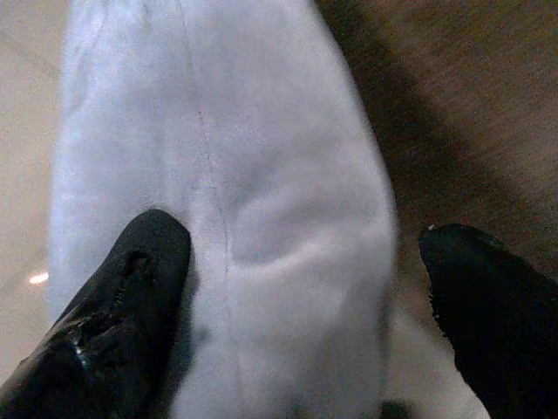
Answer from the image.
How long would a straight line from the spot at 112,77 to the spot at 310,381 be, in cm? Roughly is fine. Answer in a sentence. It's about 10 centimetres.
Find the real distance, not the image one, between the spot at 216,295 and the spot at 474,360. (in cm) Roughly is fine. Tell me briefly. About 6 centimetres, straight-line.
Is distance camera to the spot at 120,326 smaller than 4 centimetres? No
